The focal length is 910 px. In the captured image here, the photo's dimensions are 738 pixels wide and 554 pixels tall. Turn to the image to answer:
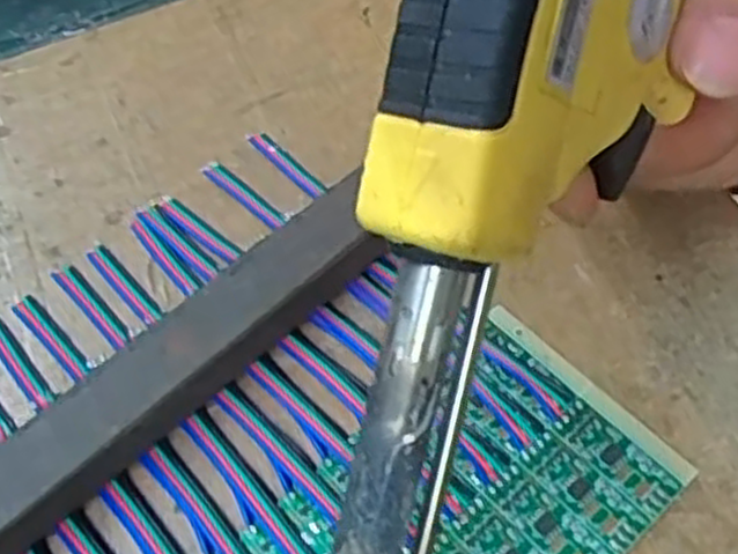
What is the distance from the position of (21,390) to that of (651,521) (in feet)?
0.54

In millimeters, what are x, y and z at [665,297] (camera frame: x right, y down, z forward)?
(82, 5, 252)

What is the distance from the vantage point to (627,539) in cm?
21.8

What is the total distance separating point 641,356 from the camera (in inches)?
9.58

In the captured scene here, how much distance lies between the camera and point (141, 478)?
0.23 m

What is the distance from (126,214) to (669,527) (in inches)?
6.83

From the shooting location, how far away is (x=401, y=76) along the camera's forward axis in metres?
0.16

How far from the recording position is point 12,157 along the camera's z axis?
29.1 centimetres

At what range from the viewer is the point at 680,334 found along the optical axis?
0.25 metres

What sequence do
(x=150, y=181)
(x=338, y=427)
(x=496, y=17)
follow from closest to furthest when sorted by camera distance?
(x=496, y=17) → (x=338, y=427) → (x=150, y=181)

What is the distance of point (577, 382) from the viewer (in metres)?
0.24

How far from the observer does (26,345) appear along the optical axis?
0.838 ft

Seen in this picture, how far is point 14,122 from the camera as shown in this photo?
0.30m

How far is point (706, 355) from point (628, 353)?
20 mm

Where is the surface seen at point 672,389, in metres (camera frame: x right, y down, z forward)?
(0.078, 0.029, 0.238)

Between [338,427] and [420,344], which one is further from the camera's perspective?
[338,427]

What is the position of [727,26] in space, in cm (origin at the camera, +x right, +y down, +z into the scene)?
(7.5, -5.2, 18.6)

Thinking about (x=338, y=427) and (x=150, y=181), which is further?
(x=150, y=181)

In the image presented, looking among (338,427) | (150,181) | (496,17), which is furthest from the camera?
(150,181)

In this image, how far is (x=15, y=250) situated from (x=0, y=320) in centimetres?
2.4

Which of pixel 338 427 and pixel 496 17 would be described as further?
pixel 338 427

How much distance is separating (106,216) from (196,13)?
9.0 centimetres

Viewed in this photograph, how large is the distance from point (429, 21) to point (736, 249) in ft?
0.47
